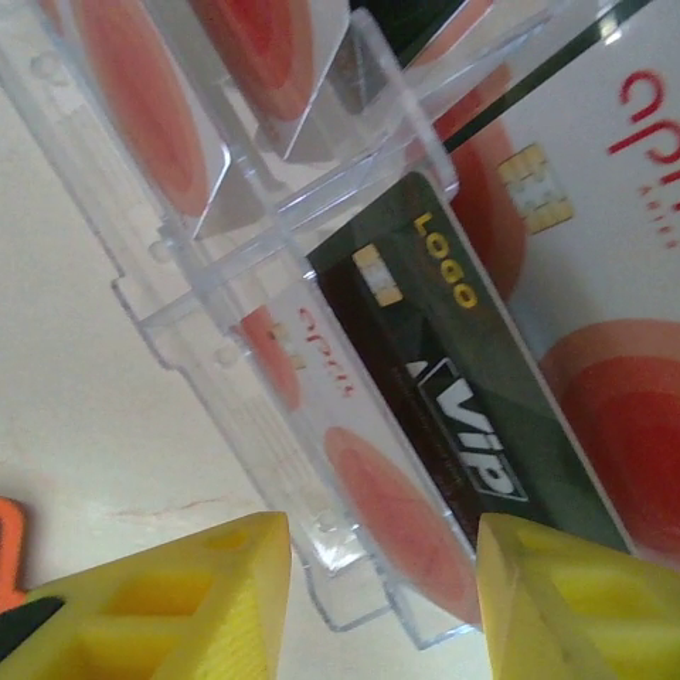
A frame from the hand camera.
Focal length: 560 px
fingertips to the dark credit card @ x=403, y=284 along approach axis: 21 mm.
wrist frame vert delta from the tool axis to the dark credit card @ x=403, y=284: Up by 38 mm.
